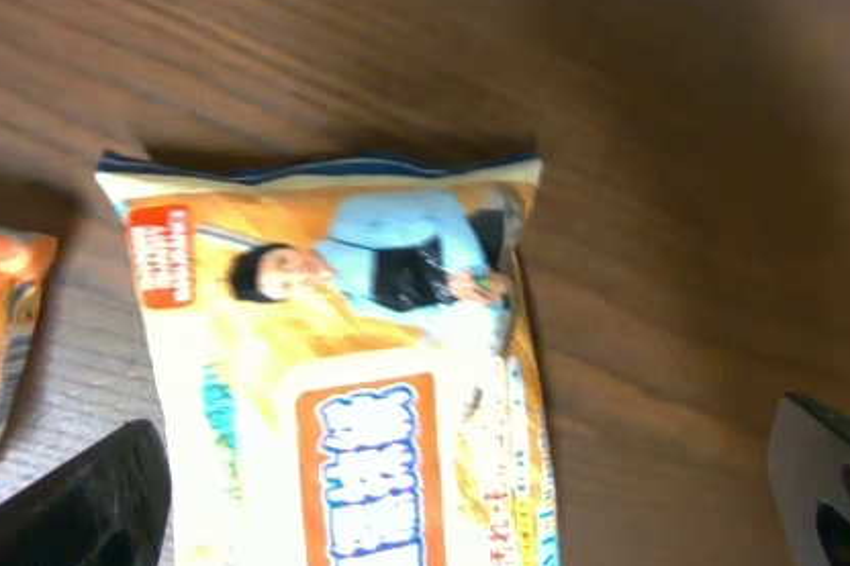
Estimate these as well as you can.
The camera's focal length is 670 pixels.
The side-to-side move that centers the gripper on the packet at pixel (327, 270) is thirty-four millimetres left.
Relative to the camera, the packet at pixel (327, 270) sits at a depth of one hundred eighty-two millimetres.
